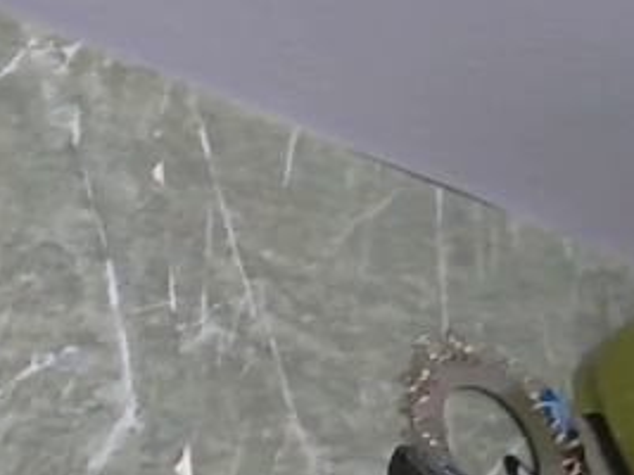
For this image, is the camera closer to the point at x=459, y=388 or not, when compared with the point at x=478, y=160?
Yes
For this image, is the camera closer to the point at x=312, y=381 or not, when compared with the point at x=288, y=179?
Yes
For this image, is the camera closer to the point at x=364, y=200 or not, when compared with the point at x=184, y=10?
No
Depth reading at the point at x=302, y=207 (cm)? Digits only.
65.6
I'd like to know the distance between the point at x=312, y=381 and the point at x=478, y=160. I need it in cm. Digits only.
29.4
How far apart are the point at x=302, y=207 and the point at x=459, y=388 in real space, point to point (cm)? Digits only.
16.5
Calculate the distance from the point at x=184, y=10 to the point at x=364, y=200. I need it in cm. Digits only.
19.7
